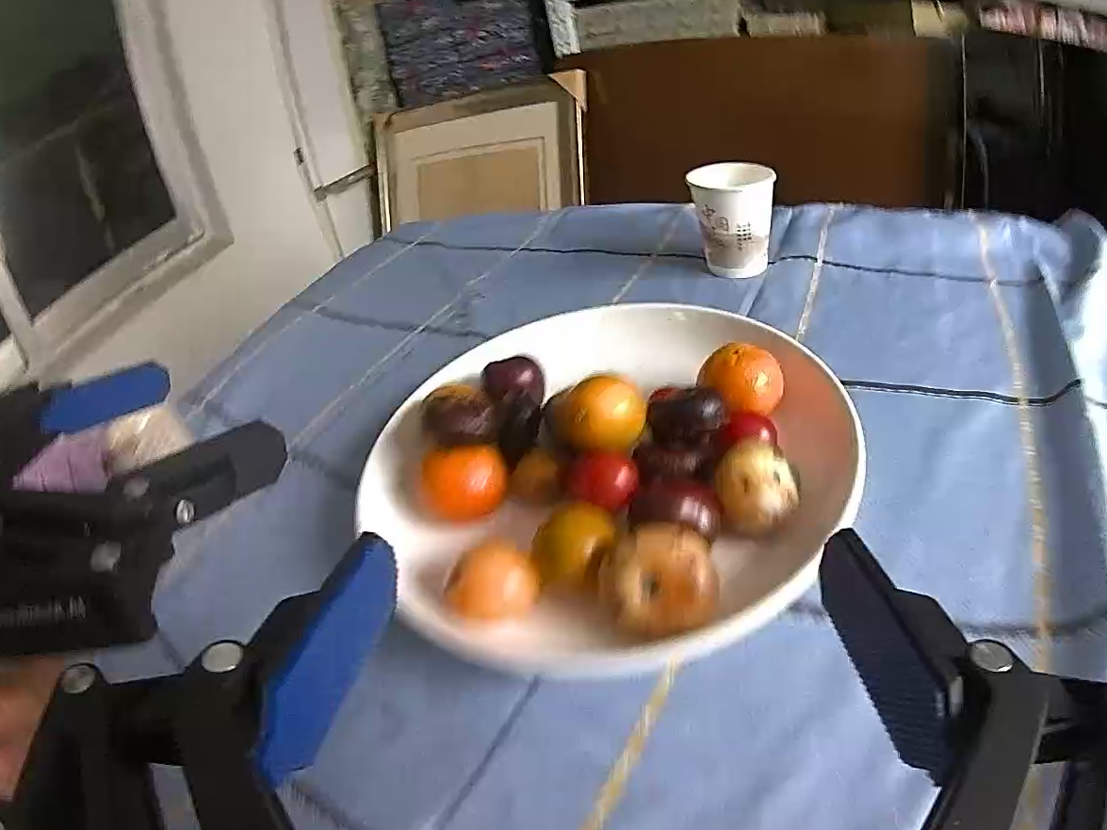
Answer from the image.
If detections are sorted by top-left-origin y in descending order, which comes first, the red tomato @ (604, 479) or the paper cup? the red tomato
In normalised coordinates running from -1 at the left edge to +1 at the right edge, is the paper cup's horizontal coordinate negative or positive? positive
Left or right: which direction should I push the paper cup to close its gap with the photo's centre line? left
